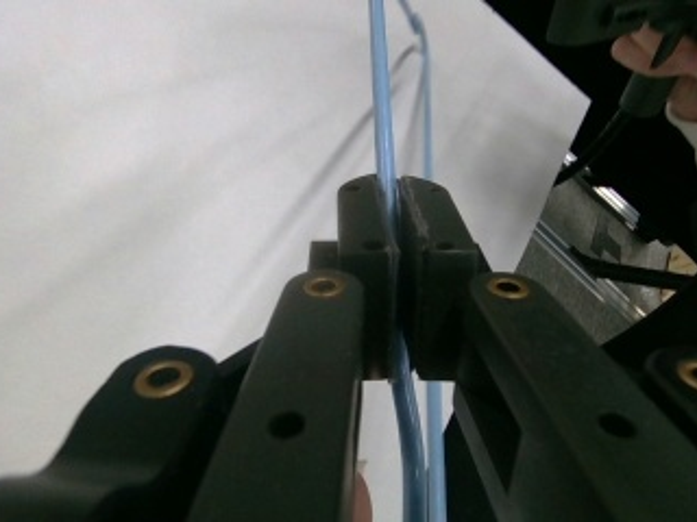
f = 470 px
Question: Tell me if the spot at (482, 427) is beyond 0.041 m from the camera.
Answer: Yes.

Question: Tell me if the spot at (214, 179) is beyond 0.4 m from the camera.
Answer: No.

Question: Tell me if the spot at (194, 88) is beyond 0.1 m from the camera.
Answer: Yes.

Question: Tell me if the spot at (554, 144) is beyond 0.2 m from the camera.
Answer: Yes.

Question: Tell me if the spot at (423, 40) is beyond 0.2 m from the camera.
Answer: Yes.

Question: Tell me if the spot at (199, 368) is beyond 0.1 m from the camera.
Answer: No.

